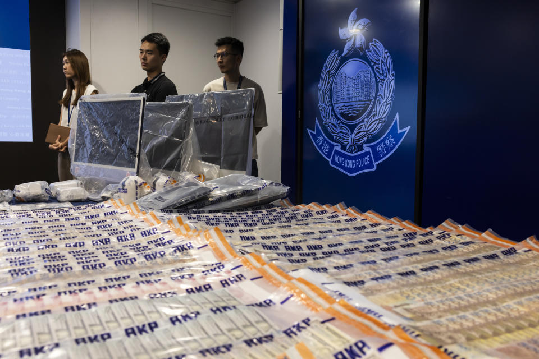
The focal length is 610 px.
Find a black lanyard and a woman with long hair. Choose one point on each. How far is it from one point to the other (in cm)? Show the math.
Black lanyard: pixel (69, 111), depth ≈ 443.6 cm
Woman with long hair: pixel (71, 102), depth ≈ 442.0 cm
Difference in the image plane ≈ 6.2 cm
Depth difference = 443.6 − 442.0 = 1.6 cm
Distance = √(difference in the image plane² + depth difference²) = √(6.2² + 1.6²) = 6.4 cm
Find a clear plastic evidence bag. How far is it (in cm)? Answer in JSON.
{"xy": [224, 128], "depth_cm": 344.1}
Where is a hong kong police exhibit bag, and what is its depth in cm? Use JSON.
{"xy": [106, 138], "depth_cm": 311.7}
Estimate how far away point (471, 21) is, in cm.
339.7
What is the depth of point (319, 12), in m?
4.414
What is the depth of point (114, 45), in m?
5.703
